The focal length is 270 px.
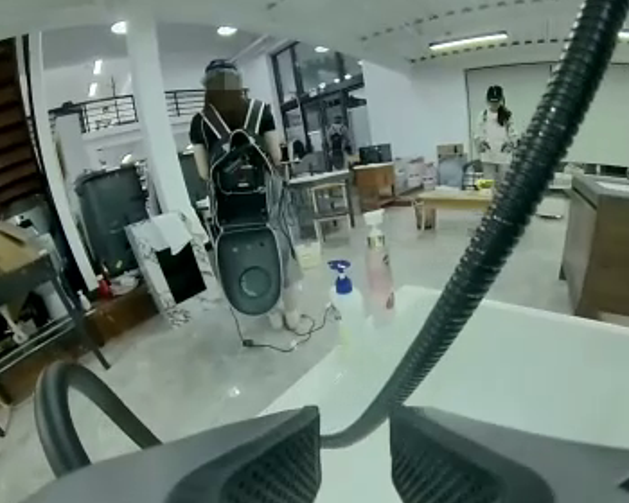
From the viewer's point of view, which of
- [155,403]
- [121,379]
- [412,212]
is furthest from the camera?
[412,212]

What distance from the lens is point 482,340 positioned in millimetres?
559

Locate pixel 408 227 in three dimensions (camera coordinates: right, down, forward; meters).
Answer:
(1.164, -0.317, 3.233)

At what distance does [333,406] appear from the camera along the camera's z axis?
440 millimetres

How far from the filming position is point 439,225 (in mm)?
3102

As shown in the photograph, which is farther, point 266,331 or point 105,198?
point 105,198

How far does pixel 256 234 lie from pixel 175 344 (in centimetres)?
104.2

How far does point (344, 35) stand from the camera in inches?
135.35

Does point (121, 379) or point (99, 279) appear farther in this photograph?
point (99, 279)

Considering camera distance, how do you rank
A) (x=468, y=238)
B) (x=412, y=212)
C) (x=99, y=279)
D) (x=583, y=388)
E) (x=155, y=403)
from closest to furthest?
(x=583, y=388) < (x=155, y=403) < (x=99, y=279) < (x=468, y=238) < (x=412, y=212)

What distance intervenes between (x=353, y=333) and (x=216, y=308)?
1859 mm

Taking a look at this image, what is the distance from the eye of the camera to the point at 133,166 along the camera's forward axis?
2.19 m

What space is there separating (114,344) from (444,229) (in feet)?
11.28

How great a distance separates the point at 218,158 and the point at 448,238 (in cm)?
237.0

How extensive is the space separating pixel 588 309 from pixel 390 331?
1142 mm

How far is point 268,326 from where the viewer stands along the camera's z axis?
1.74 m

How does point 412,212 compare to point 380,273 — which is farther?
point 412,212

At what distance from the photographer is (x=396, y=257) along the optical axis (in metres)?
2.42

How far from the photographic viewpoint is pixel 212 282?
2.09 m

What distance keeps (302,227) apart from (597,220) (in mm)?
2982

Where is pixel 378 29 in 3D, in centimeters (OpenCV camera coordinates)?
(81.7, -325.3, 331.7)

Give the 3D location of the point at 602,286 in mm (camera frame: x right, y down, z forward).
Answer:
(1275, 125, 805)

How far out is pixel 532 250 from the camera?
6.642ft
